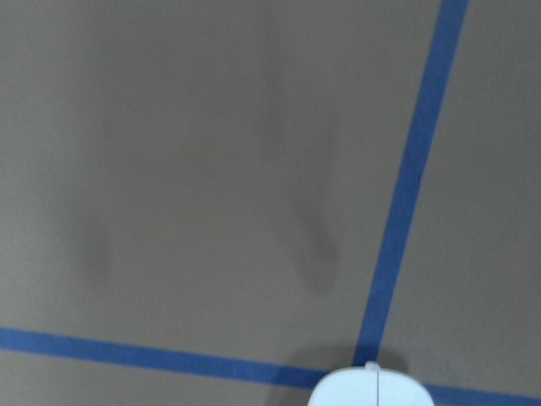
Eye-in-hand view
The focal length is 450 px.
Question: If you measured from the camera, would the spot at pixel [456, 396] or the spot at pixel [152, 40] be closer?
Answer: the spot at pixel [152, 40]

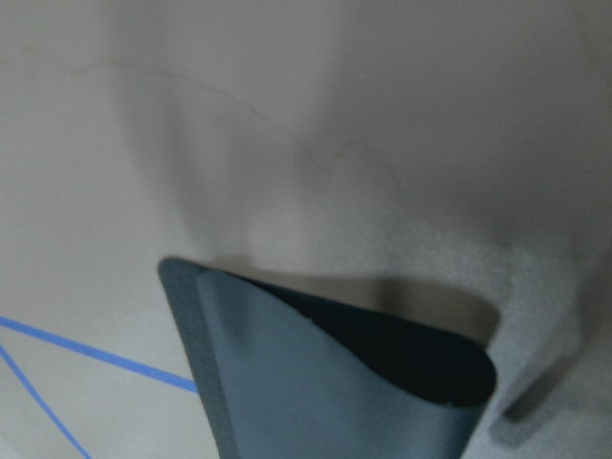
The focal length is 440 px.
Question: If you measured from the camera, would the spot at pixel [53, 307] or the spot at pixel [475, 45] be closer?
Answer: the spot at pixel [475, 45]

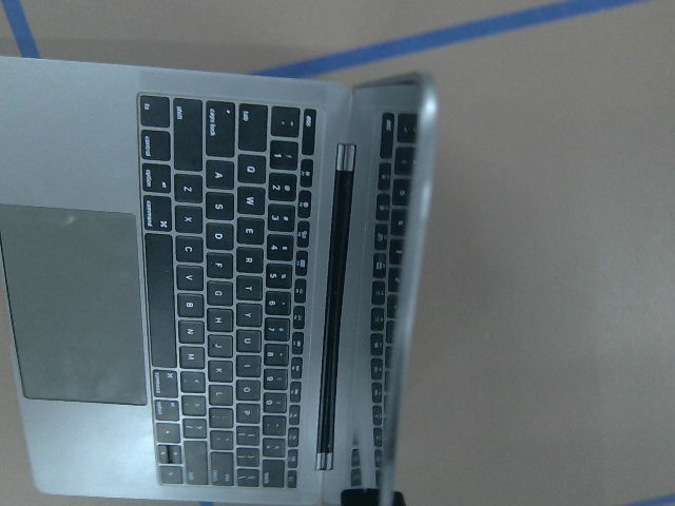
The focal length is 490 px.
Question: If you measured from the camera, would the spot at pixel [240, 245] or the spot at pixel [592, 343] be closer?
Answer: the spot at pixel [240, 245]

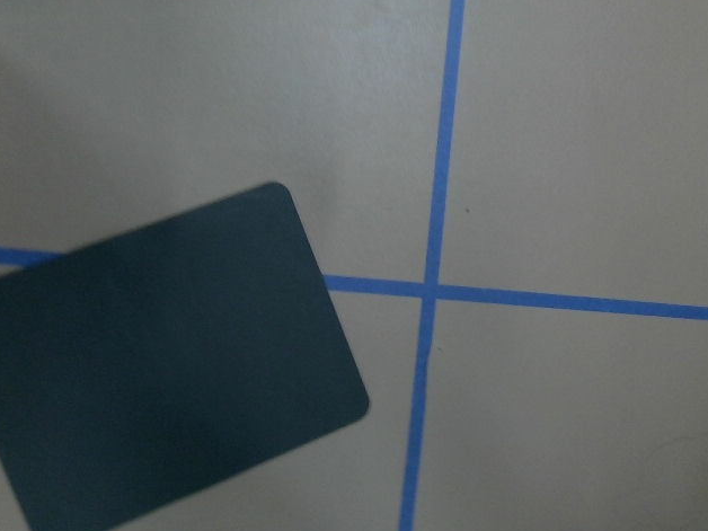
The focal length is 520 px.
Question: If you measured from the camera, would the spot at pixel [487, 514] or the spot at pixel [28, 470] be closer?
Answer: the spot at pixel [28, 470]

